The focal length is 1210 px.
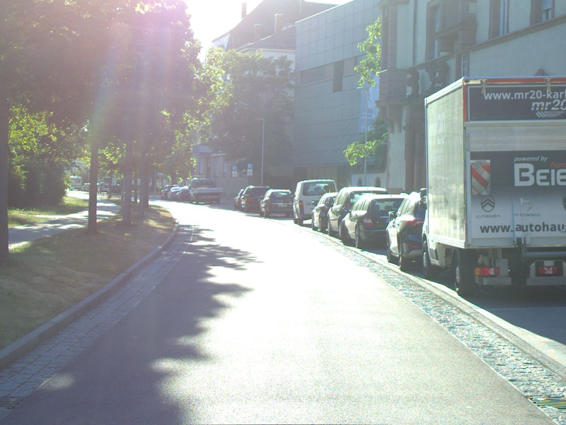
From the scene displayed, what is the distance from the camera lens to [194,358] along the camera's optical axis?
11258mm

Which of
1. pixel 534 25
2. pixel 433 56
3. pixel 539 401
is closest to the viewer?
pixel 539 401

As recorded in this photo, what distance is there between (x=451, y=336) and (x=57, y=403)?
5365mm

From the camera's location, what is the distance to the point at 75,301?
1529 centimetres

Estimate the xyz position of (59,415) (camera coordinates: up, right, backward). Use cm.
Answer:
(-142, -158, -859)

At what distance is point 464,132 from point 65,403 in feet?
31.3

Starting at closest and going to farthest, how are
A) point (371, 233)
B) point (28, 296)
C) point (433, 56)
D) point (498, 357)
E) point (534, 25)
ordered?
point (498, 357) < point (28, 296) < point (371, 233) < point (534, 25) < point (433, 56)

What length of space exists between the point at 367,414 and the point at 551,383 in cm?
243

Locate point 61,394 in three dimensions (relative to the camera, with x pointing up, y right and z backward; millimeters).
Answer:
(-1407, -1724, -9443)

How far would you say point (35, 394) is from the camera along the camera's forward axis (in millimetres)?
9440

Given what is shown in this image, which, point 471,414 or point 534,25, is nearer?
point 471,414

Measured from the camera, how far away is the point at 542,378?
10.5m

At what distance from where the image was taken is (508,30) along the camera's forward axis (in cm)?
4299

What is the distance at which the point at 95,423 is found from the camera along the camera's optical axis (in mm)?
8303

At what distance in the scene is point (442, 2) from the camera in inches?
1975

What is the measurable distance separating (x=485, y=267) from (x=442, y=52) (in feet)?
112

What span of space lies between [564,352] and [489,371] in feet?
5.30

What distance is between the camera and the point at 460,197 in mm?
17547

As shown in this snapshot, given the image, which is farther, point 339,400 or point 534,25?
point 534,25

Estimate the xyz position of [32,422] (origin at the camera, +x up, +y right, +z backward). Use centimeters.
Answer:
(-145, -174, -842)

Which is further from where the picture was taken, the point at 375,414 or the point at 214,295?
the point at 214,295

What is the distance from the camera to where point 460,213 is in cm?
1760

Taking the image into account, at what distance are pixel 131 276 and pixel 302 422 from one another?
459 inches
